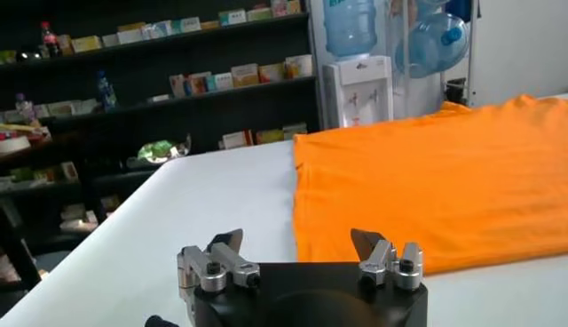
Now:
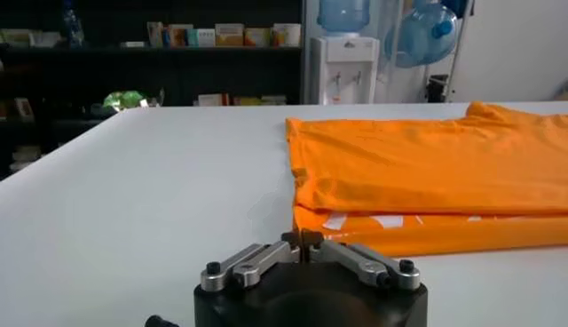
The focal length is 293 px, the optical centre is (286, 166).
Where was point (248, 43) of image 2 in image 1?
[263, 80]
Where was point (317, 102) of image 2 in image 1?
[337, 125]
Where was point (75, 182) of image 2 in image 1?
[142, 235]
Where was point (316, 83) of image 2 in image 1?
[334, 107]
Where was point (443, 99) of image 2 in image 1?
[464, 102]
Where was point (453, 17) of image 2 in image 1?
[461, 22]
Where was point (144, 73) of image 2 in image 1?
[171, 122]
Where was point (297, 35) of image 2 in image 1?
[309, 64]
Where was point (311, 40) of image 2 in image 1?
[323, 67]
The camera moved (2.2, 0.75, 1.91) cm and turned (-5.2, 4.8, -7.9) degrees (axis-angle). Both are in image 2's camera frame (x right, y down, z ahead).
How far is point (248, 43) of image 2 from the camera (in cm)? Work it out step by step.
Same point in image 1: (263, 80)
Lens distortion: small
Without the rotation = (263, 80) rotated by (5.2, -4.8, 7.9) degrees = (251, 45)
Shift in x = 251 - 248 = 3 px, too small to triangulate
Depth ≈ 163.1 cm
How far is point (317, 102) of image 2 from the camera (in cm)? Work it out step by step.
Same point in image 1: (337, 125)
Lens distortion: small
Without the rotation = (337, 125) rotated by (5.2, -4.8, 7.9) degrees = (320, 104)
Shift in x = 320 - 317 = 3 px, too small to triangulate
Depth ≈ 155.3 cm
